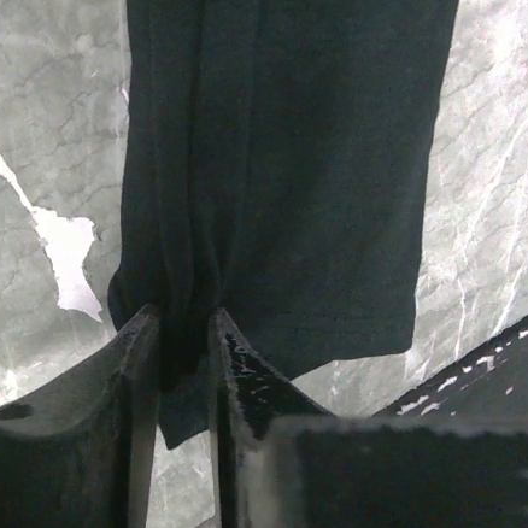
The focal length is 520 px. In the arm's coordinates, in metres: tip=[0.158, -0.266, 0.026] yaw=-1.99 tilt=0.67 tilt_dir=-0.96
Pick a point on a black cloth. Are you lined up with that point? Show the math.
Black cloth: at (291, 51)
Spot straight below the gripper: (176, 305)
Gap right in the image ≈ 0.037 m
Gap up in the image ≈ 0.072 m
Image right, in the arm's axes = (cos(yaw), sin(yaw)) = (cos(-1.99), sin(-1.99)) = (-0.407, -0.913)
Image up, in the arm's axes = (-sin(yaw), cos(yaw)) = (0.913, -0.407)
Move = gap right · image right + gap up · image up = 0.037 · (-0.407, -0.913) + 0.072 · (0.913, -0.407) = (0.051, -0.063) m
New position = tip + move = (0.158, -0.266) + (0.051, -0.063) = (0.209, -0.329) m
Length of the move = √(0.051² + (-0.063)²) = 0.081 m
Lined up (within 0.02 m)? 0.081 ≥ 0.02, so no
